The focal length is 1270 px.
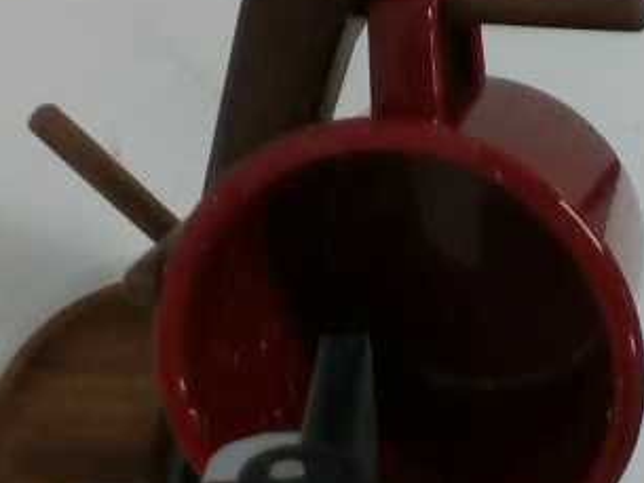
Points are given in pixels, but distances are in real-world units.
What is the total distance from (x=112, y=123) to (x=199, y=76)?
4.8cm

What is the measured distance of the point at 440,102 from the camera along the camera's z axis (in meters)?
0.241

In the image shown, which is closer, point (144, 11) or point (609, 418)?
point (609, 418)

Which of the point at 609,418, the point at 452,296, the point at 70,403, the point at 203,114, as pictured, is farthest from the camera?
the point at 203,114

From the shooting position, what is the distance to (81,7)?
592mm

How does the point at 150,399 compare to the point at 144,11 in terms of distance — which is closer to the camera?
the point at 150,399

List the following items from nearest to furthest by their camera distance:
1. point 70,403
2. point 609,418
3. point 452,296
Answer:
point 609,418 → point 452,296 → point 70,403

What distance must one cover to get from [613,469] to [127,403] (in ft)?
0.878

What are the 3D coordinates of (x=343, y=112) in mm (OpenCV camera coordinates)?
(10, -60, 597)

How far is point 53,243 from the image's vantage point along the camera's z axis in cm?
52.3

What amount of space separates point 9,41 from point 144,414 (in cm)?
19.3

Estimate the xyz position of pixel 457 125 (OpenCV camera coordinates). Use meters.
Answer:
(0.025, -0.022, 0.235)

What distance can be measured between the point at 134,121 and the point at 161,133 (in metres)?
0.013

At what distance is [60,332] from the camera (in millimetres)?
487

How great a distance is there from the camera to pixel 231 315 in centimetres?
26.3

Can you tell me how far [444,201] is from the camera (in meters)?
0.282

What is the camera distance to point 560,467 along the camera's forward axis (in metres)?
0.257

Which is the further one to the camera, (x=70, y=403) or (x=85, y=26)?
(x=85, y=26)

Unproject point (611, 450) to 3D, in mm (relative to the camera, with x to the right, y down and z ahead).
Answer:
(54, 40, 239)

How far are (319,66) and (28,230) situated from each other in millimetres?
271

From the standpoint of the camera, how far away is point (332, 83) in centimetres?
29.4

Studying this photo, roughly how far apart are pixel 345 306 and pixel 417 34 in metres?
0.080

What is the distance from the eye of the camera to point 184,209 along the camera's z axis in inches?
21.65
